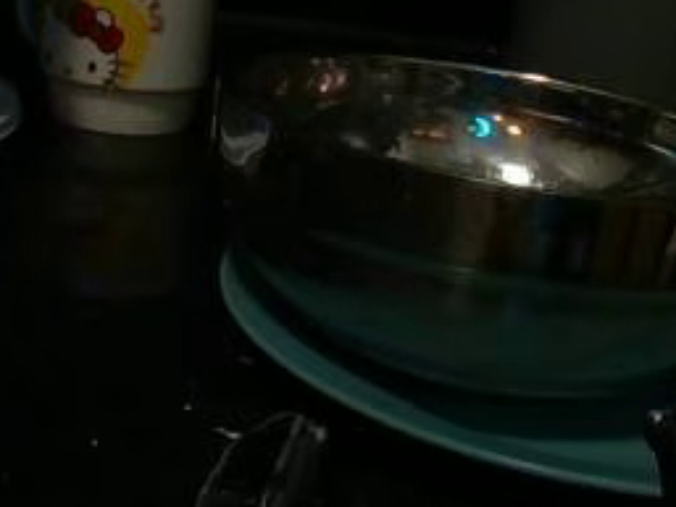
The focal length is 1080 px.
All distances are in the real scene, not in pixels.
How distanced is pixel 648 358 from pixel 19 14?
390mm

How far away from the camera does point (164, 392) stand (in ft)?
0.951

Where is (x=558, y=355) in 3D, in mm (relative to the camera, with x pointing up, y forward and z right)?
(-26, 266, 56)

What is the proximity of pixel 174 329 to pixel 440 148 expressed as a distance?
0.106 metres

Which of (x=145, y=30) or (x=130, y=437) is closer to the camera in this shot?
(x=130, y=437)

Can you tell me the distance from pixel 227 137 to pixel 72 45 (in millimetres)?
233

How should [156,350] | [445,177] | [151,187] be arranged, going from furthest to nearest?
[151,187] → [156,350] → [445,177]

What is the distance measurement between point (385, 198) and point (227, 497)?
0.167m

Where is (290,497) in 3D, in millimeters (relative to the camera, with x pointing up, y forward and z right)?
(-21, 94, -4)

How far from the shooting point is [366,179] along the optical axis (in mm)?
255

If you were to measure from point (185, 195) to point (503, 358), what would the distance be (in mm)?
213

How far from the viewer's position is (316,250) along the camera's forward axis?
0.274 m

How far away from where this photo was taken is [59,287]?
0.348m

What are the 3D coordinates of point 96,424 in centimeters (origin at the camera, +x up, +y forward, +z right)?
(-4.2, 27.1, -5.9)

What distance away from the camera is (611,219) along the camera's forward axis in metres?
0.243

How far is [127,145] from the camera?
1.640 feet

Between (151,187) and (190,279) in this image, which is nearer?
(190,279)

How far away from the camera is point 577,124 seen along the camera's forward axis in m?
0.365

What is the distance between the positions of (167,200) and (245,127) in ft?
0.512

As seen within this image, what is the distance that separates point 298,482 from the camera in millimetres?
97

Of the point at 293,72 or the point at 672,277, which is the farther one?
the point at 293,72

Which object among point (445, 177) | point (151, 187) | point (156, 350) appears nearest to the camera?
point (445, 177)

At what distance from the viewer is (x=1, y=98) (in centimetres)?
48.6
